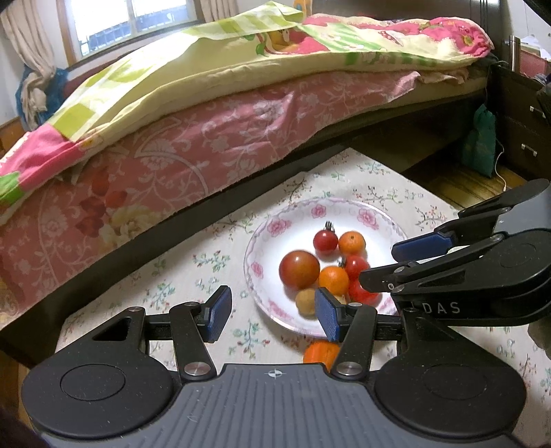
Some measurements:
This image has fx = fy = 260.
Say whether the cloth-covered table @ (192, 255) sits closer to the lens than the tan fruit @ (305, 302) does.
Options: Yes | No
No
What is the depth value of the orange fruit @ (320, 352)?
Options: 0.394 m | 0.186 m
0.186 m
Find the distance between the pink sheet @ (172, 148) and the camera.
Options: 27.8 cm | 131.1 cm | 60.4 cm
27.8 cm
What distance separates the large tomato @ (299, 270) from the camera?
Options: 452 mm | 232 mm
232 mm
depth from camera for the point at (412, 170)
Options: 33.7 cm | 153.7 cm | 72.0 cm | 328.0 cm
72.0 cm
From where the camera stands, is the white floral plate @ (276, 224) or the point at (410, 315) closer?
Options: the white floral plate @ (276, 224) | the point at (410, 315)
the point at (410, 315)
